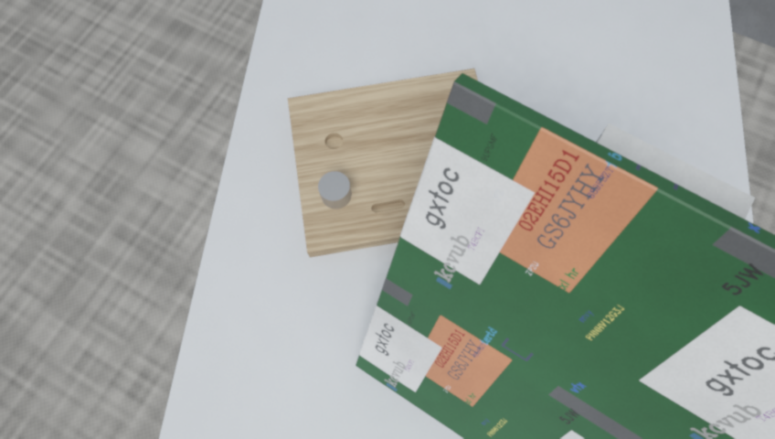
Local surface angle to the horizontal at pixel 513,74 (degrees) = 0
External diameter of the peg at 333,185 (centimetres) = 1.7
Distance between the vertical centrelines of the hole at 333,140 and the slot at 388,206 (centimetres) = 5.1
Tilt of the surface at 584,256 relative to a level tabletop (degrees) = 67
